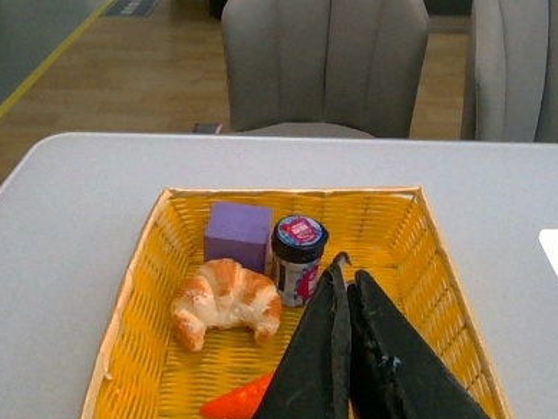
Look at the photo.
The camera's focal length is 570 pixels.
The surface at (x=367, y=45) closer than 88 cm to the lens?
no
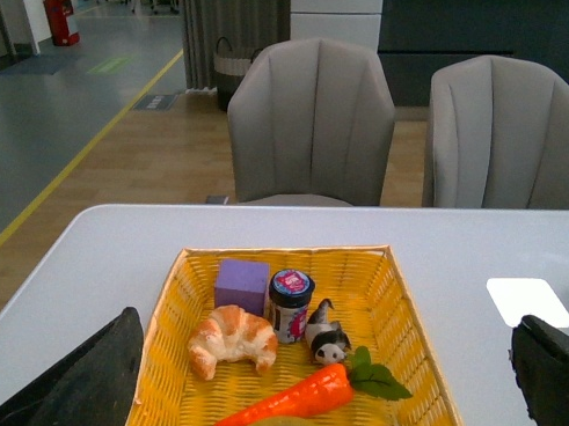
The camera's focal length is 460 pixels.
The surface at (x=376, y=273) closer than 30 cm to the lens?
no
